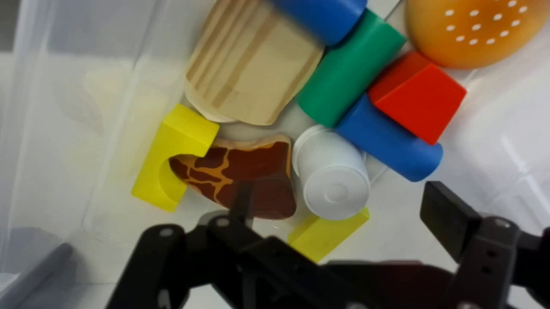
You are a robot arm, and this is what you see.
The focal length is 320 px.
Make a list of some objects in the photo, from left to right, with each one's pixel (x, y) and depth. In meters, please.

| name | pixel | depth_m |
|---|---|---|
| clear plastic bin | [86, 91] | 0.201 |
| yellow block | [183, 131] | 0.177 |
| brown toy steak | [218, 175] | 0.200 |
| wooden toy bread | [249, 60] | 0.176 |
| yellow block | [316, 237] | 0.227 |
| white plastic cup | [331, 172] | 0.169 |
| green cylinder block | [346, 71] | 0.165 |
| red block | [413, 91] | 0.155 |
| toy burger bun | [464, 34] | 0.157 |

